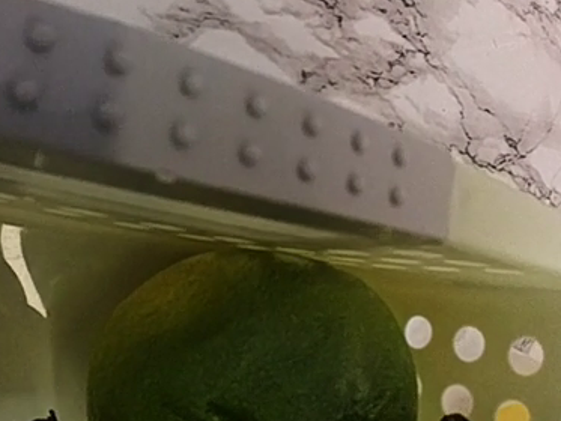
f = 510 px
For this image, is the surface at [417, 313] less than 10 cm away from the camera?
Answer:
Nope.
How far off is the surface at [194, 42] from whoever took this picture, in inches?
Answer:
5.1 in.
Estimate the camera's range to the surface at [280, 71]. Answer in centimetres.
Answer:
Its depth is about 14.6 cm.
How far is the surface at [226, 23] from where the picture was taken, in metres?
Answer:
Approximately 0.135 m.
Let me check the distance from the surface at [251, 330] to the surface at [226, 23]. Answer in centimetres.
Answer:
9.0 cm
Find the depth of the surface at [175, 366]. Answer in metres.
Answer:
Estimated at 0.077 m.
